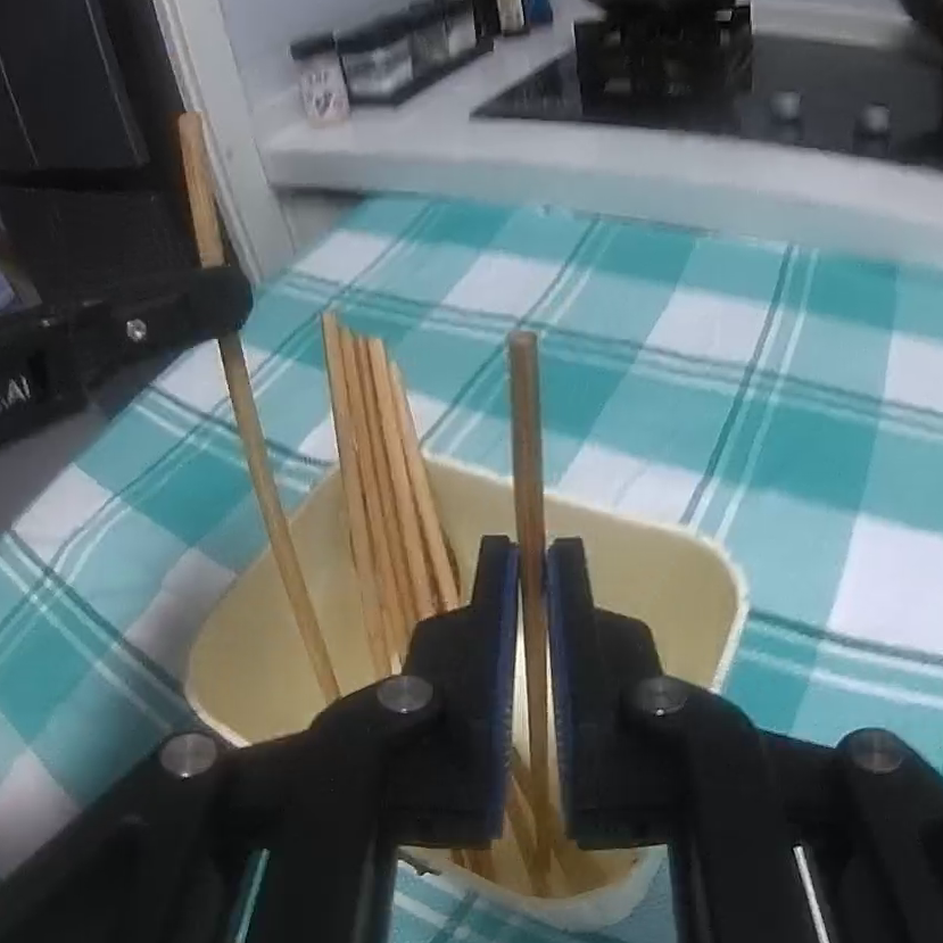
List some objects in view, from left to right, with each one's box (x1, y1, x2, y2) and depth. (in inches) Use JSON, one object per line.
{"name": "spice jar", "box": [289, 32, 349, 125], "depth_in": 29.5}
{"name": "spice jar", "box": [336, 15, 414, 102], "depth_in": 30.4}

